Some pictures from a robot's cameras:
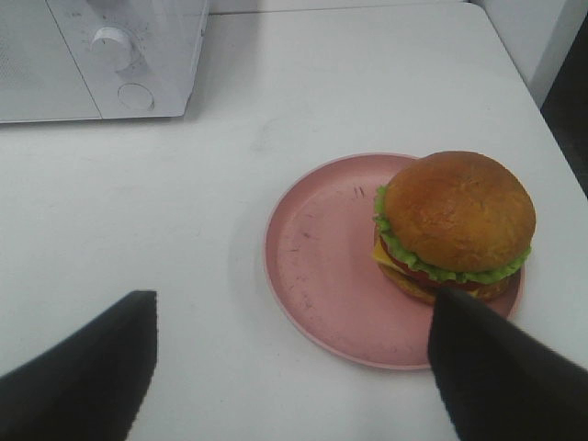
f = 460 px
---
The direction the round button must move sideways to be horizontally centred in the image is right.
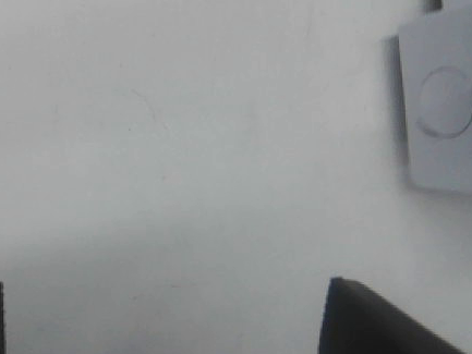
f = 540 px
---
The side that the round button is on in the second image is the right.
